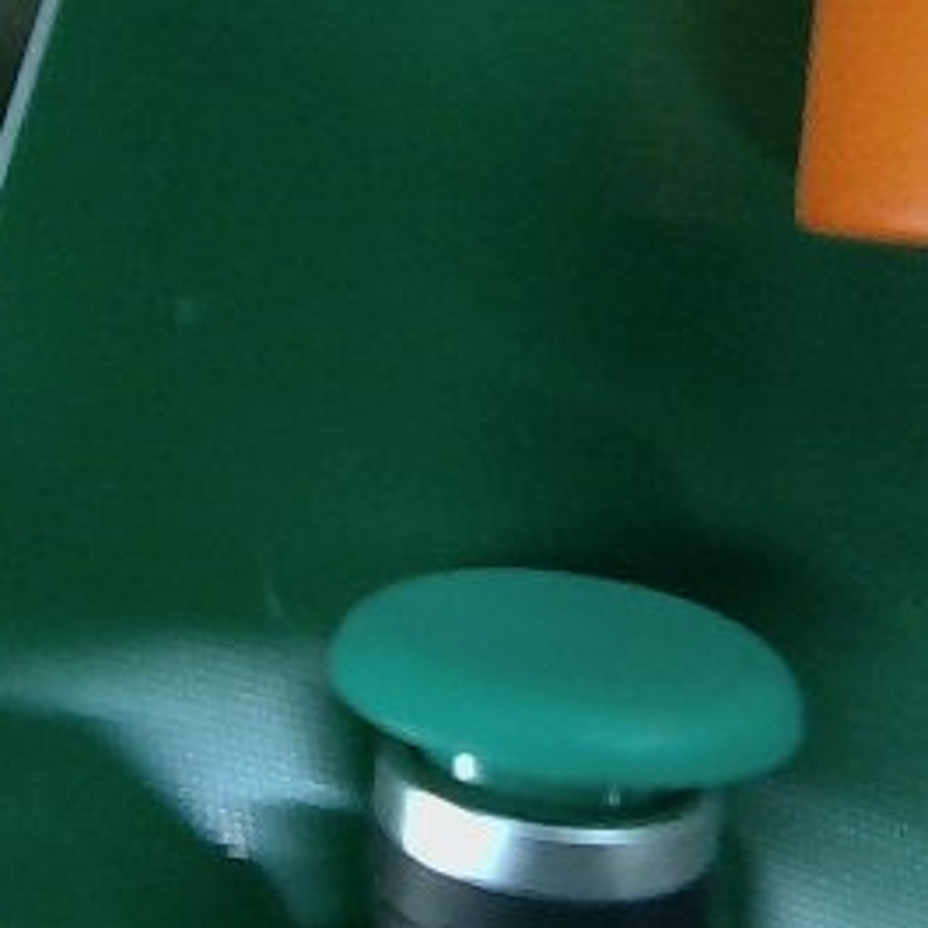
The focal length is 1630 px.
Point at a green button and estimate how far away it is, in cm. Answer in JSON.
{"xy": [555, 684], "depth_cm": 12.8}
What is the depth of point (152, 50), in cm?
13.5
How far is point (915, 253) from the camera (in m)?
0.14
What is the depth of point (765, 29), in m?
0.14
